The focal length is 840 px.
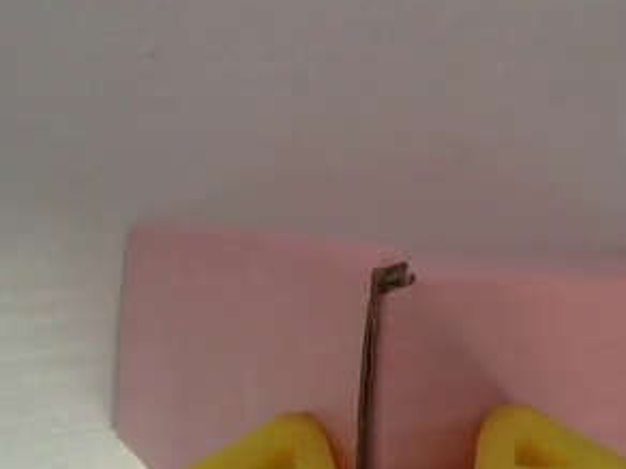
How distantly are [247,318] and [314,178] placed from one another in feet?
0.25

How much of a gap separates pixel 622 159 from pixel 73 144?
0.14m

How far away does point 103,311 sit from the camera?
0.17 m

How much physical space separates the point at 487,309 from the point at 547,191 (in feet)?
0.43

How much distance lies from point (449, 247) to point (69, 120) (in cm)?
9.2

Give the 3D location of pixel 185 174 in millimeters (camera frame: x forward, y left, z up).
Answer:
(177, 26, 13)

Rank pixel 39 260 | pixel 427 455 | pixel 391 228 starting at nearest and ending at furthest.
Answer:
pixel 427 455 → pixel 39 260 → pixel 391 228

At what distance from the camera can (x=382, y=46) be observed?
19.3 cm

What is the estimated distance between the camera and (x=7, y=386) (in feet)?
0.55

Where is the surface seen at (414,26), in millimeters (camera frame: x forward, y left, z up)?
(196, -24, 50)

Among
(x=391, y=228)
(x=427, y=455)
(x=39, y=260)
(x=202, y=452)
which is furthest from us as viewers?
(x=391, y=228)

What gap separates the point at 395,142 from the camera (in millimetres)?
196

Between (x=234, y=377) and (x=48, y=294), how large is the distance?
6.5 cm

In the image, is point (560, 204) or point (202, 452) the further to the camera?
point (560, 204)

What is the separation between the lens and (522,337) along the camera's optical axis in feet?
0.32

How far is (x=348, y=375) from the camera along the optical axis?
90 mm

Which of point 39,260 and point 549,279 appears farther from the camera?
point 39,260

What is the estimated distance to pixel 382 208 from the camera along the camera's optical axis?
0.20 meters

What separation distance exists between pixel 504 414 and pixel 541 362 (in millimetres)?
10

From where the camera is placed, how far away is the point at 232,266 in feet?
0.41

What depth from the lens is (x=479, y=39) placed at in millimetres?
204

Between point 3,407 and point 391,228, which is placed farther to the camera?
point 391,228

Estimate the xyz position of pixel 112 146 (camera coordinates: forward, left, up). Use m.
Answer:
(0.170, 0.039, 0.018)
